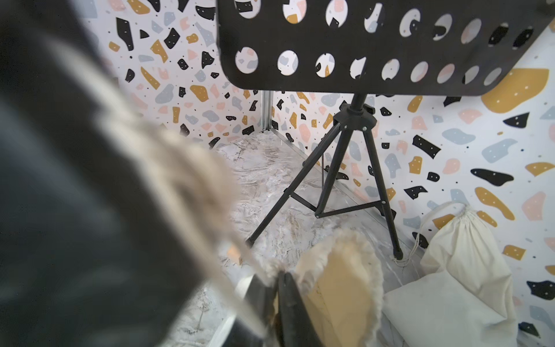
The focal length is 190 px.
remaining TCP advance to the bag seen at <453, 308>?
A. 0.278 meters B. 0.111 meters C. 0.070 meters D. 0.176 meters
B.
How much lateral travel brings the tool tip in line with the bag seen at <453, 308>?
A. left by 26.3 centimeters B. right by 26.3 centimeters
B.
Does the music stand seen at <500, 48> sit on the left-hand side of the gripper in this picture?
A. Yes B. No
B.
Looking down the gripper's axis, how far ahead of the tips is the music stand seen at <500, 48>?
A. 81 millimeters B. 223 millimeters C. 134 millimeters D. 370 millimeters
B.
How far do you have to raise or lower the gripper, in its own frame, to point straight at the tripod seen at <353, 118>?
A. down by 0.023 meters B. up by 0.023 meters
B.
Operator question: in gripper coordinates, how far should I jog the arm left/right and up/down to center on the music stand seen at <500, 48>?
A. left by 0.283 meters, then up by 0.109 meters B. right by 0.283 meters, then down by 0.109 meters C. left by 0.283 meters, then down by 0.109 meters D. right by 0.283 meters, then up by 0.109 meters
D.
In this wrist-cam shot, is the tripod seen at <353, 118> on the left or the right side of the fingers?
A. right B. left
A.
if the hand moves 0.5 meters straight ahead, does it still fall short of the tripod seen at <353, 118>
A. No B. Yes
A.
